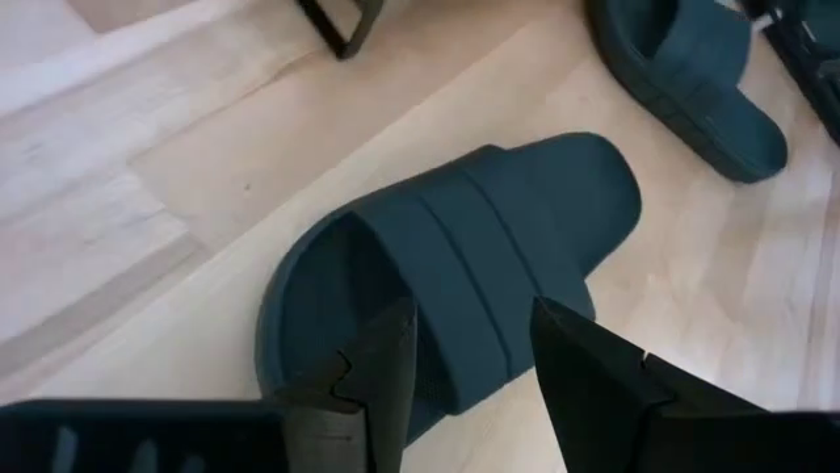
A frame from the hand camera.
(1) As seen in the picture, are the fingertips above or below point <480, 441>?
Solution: above
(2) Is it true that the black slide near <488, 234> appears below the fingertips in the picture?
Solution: no
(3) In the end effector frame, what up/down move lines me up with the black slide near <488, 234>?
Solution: 0.1 centimetres up
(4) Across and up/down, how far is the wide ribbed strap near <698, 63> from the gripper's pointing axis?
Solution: 20.0 centimetres right, then 7.3 centimetres up
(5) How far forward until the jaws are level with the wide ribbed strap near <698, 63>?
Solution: 25.4 centimetres
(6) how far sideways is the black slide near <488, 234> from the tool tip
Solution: 1.5 centimetres right
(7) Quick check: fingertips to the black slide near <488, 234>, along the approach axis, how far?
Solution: 6.0 centimetres
